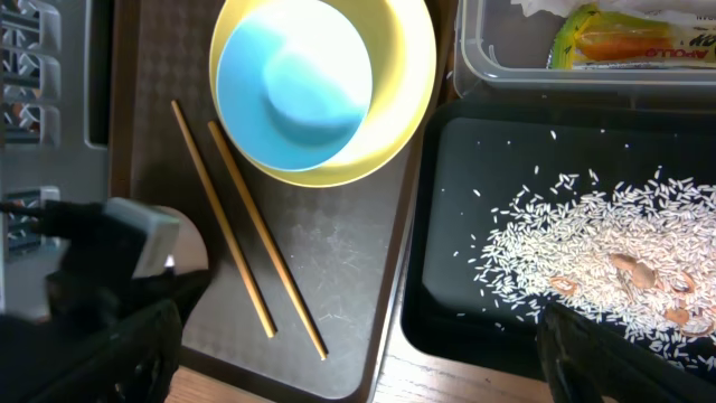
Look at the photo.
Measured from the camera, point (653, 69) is 22.3 cm away.
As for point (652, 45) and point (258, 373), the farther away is point (258, 373).
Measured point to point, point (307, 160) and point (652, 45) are 23.8 cm apart.
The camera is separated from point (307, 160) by 28.1 cm.
